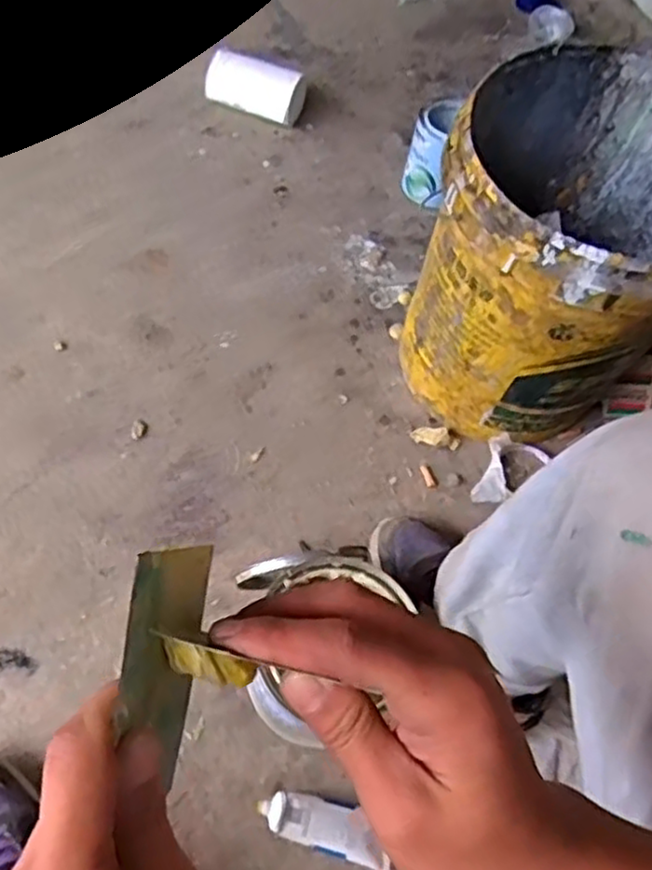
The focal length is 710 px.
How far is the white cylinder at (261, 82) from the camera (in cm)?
123.0
